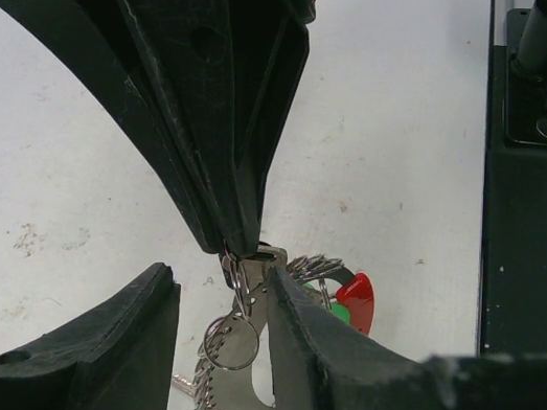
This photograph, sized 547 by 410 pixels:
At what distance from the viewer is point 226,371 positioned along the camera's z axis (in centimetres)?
18.3

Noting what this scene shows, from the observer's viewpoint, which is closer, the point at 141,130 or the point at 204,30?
the point at 204,30

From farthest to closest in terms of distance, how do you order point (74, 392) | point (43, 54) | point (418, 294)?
point (43, 54)
point (418, 294)
point (74, 392)

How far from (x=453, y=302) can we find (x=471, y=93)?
0.709 feet

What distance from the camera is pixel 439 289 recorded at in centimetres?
30.8

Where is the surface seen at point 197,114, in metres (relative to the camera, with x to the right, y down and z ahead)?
(-0.020, -0.023, 0.117)

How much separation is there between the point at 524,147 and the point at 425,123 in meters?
0.079

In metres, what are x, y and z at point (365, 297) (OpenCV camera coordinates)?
(0.043, 0.043, 0.215)

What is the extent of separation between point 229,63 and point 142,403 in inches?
3.14

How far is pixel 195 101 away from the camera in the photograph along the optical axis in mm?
114

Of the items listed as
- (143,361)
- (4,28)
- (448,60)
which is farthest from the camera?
(4,28)

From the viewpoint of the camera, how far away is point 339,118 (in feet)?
1.394

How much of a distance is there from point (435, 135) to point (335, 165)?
9.0 cm

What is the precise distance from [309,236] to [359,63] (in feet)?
0.726

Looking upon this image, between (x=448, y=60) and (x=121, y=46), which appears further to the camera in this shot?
(x=448, y=60)

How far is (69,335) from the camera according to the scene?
3.22 inches

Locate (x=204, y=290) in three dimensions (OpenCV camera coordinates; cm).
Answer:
(-5.0, 6.2, 32.3)

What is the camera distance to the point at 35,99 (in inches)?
19.74

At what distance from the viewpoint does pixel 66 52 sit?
109 mm

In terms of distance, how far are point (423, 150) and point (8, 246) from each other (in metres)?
0.360

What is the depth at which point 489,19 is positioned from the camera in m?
0.499

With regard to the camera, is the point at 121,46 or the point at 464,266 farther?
the point at 464,266

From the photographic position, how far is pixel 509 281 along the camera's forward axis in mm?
307
